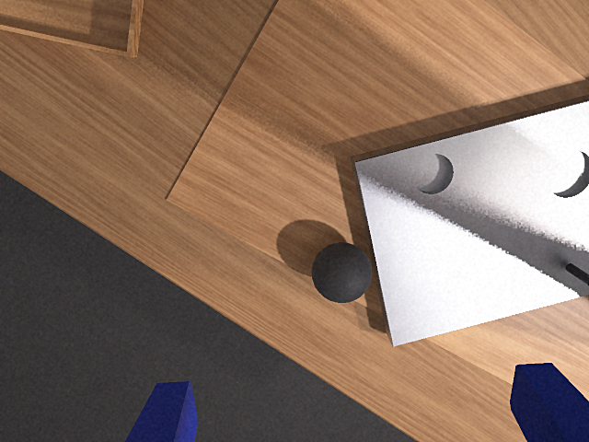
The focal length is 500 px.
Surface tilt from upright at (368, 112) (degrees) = 90
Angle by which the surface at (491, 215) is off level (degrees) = 0
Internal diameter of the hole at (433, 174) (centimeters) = 2.8
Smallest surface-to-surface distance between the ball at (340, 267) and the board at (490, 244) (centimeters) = 0.5
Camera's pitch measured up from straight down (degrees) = 19
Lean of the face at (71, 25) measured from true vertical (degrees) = 90
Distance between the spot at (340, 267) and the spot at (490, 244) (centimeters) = 11.6
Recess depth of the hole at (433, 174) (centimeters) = 0.7
